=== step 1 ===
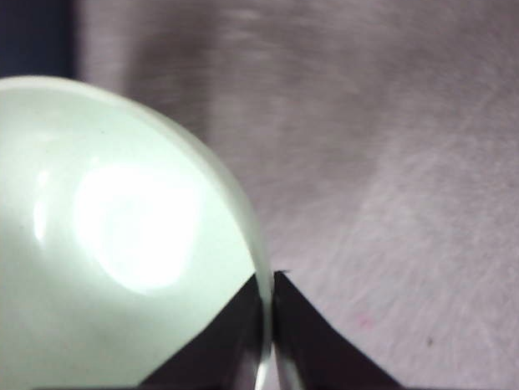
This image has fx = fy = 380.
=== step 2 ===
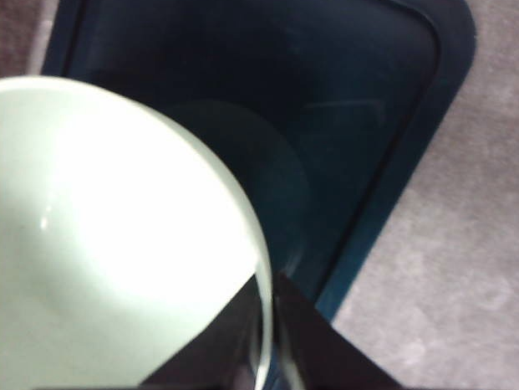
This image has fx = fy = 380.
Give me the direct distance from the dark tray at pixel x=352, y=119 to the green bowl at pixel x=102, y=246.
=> It's about 115 millimeters.
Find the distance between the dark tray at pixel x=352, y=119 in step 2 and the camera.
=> Roughly 145 millimeters from the viewpoint.
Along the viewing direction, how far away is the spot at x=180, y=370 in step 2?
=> Roughly 71 millimeters.
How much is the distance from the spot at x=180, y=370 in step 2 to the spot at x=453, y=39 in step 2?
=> Close to 132 millimeters.
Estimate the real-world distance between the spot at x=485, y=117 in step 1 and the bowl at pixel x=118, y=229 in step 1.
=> Just about 176 millimeters.
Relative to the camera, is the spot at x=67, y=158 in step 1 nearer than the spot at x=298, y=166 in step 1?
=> yes
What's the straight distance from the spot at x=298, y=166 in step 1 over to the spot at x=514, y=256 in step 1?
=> approx 119 millimeters
